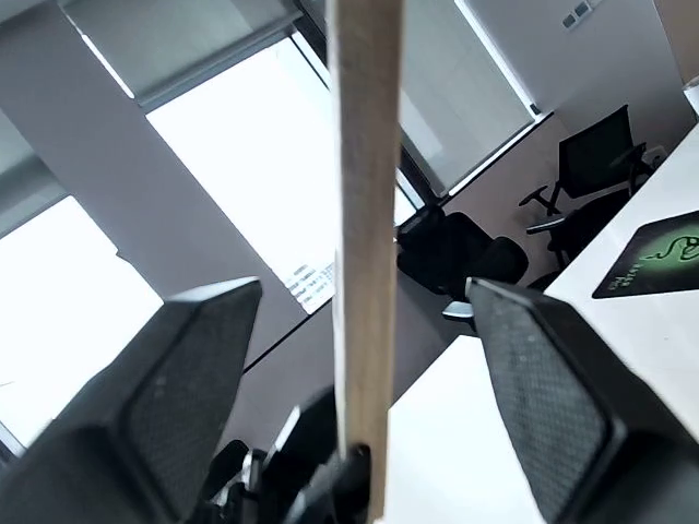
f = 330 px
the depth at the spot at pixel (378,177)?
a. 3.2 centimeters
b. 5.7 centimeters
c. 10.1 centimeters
c.
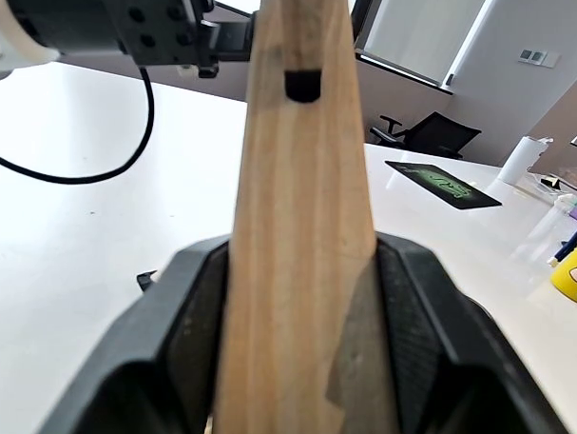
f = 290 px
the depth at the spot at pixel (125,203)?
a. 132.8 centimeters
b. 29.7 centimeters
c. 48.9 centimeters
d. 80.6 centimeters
b.
